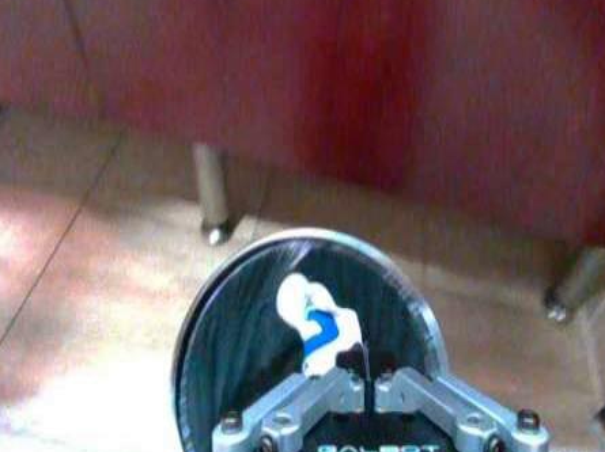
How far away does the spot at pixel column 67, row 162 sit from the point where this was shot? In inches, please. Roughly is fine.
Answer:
Maybe 35 in.
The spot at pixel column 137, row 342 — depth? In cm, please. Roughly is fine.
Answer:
Looks like 70 cm.
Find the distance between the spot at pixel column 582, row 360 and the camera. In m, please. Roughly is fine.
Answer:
Looks like 0.71 m.
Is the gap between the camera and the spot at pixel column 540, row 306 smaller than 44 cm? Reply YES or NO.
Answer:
NO
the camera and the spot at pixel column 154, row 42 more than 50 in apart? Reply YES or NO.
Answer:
NO
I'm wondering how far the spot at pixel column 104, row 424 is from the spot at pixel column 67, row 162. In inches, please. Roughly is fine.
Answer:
Roughly 17 in.
